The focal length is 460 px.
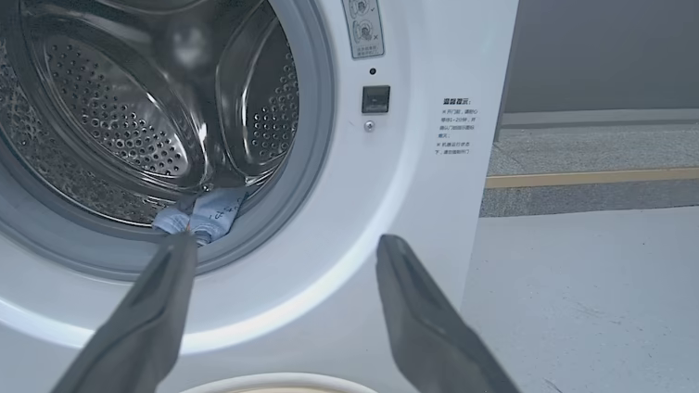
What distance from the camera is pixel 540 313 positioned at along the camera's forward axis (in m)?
0.884

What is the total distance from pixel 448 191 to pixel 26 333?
1.371 feet

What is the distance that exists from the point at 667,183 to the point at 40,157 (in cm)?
142.2

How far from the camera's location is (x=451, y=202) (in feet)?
1.324

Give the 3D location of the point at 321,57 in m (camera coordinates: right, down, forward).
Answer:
(-0.022, -0.107, 0.347)

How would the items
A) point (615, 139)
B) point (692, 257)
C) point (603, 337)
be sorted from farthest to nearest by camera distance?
point (615, 139) > point (692, 257) > point (603, 337)

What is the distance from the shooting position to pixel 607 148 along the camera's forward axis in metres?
1.349

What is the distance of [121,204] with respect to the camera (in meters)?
0.470

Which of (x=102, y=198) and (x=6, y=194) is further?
(x=102, y=198)

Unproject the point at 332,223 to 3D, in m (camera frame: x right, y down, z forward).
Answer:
(-0.016, 0.027, 0.418)

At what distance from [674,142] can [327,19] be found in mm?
1382

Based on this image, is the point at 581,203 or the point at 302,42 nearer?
the point at 302,42

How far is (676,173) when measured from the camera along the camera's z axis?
4.128 feet

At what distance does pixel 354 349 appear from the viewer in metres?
0.466

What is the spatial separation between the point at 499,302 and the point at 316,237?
23.91 inches

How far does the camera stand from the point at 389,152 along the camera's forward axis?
0.391m

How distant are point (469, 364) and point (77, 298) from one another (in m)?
0.450

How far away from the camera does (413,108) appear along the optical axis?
372 mm

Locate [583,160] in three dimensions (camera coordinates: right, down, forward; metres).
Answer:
(0.633, -0.095, 1.281)

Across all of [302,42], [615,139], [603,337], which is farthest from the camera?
[615,139]

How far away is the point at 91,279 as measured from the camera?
40.6 cm

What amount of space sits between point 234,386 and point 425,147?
11.77 inches

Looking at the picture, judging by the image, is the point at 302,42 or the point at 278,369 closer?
the point at 302,42
